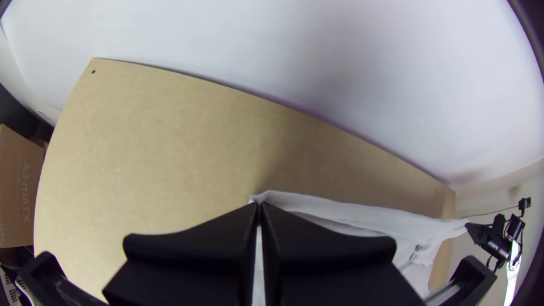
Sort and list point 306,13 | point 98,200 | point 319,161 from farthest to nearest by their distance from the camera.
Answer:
point 319,161
point 98,200
point 306,13

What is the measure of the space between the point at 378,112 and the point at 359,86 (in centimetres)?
7.7

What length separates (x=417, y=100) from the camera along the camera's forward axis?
217 millimetres

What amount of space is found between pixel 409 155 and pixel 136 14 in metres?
0.59

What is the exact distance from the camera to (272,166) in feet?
0.84

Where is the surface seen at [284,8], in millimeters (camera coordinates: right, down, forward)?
(24, -138, 145)

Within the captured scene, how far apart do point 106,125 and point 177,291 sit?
24.9cm

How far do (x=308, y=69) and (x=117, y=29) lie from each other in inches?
9.94

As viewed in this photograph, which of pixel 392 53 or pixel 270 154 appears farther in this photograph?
pixel 270 154

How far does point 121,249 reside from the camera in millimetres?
165

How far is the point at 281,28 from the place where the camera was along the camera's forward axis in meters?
0.17

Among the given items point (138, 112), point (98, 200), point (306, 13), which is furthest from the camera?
point (138, 112)

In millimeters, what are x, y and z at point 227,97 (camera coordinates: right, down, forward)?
(-44, -79, 258)

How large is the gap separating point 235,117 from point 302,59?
0.373 ft

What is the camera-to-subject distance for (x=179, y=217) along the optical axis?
0.20 meters

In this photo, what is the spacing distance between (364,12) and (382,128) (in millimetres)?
240

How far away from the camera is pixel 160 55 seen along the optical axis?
21.4cm

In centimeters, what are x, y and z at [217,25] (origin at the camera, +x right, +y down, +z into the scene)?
(-4.4, -13.7, 16.9)

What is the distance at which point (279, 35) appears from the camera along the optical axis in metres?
0.18

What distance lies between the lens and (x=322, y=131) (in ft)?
0.98

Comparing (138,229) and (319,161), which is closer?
(138,229)

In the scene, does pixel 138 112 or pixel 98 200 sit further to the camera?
pixel 138 112

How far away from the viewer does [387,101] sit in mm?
243
